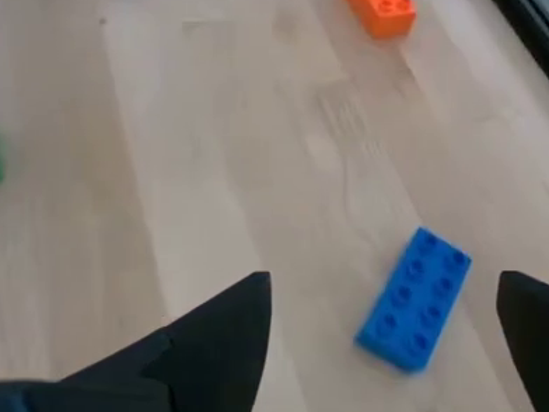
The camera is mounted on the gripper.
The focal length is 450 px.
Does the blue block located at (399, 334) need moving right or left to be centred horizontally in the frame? left
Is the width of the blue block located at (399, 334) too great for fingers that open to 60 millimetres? no
